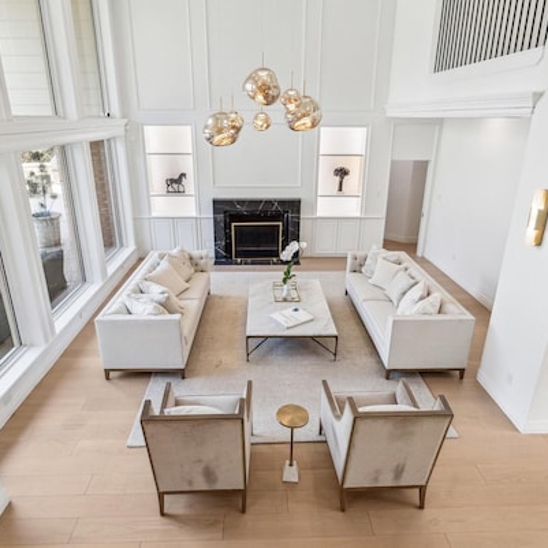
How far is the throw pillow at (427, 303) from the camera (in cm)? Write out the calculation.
Edge pixels: (411, 308), (441, 308)
Physical span ≈ 32.7 cm
Span in pixels = 441 - 411 = 30 px
Focal length ≈ 400 px
Depth = focal length · physical span / span in pixels = 400 · 32.7 / 30 = 436.0 cm
